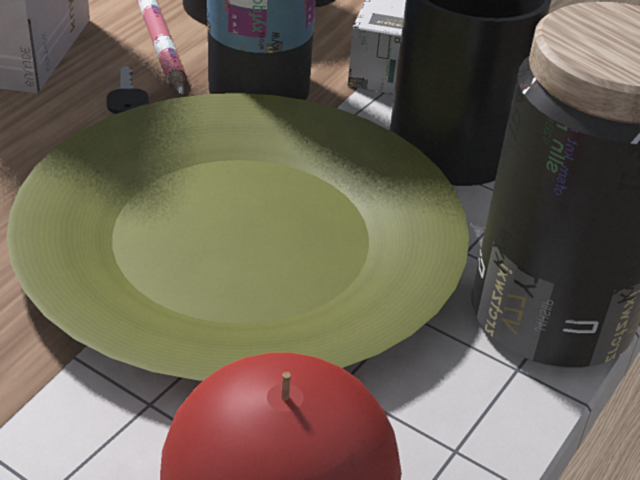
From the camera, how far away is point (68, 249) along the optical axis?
17.91 inches

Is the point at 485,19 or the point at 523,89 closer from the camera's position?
the point at 523,89

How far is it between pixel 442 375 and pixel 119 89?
26.9cm

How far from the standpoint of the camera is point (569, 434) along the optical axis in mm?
404

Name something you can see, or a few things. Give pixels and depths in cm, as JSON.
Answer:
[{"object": "plate", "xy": [237, 234], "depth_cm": 48.1}]

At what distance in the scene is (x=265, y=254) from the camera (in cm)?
47.1

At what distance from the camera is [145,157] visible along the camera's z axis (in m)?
0.517

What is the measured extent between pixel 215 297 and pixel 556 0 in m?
2.437

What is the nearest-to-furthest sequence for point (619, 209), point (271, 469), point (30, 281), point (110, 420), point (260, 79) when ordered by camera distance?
point (271, 469), point (619, 209), point (110, 420), point (30, 281), point (260, 79)

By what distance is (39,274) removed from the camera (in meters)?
0.435

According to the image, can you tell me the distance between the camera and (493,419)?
1.337ft

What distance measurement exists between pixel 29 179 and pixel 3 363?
10.7cm

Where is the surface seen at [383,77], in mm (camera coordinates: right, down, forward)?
(37, -96, 591)

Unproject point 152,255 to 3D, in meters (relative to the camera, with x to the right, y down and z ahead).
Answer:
(-0.078, 0.007, 0.466)

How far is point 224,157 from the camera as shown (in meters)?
0.529

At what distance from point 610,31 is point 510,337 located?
0.437 ft

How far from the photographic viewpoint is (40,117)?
1.824 feet

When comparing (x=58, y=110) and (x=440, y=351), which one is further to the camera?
(x=58, y=110)
